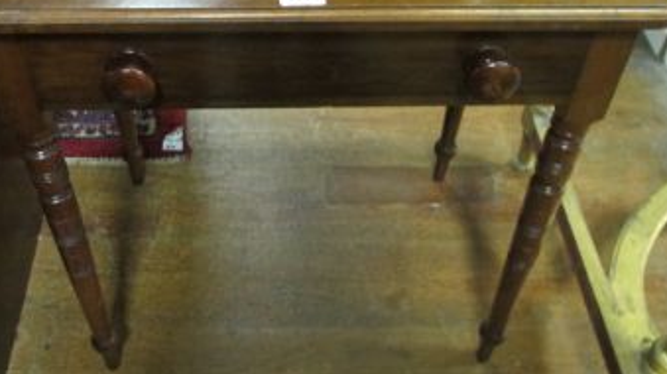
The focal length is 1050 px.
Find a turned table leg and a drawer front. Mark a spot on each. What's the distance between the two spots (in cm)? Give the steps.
Turned table leg: pixel (555, 176), depth ≈ 127.2 cm
Drawer front: pixel (305, 67), depth ≈ 115.3 cm
Gap in the image plane ≈ 33.0 cm
Depth gap = 127.2 - 115.3 = 11.9 cm
Straight-line distance = √(gap in the image plane² + depth gap²) = √(33.0² + 11.9²) = 35.1 cm
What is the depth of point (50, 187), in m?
1.248
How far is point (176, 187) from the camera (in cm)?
186.7
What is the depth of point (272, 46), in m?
1.131
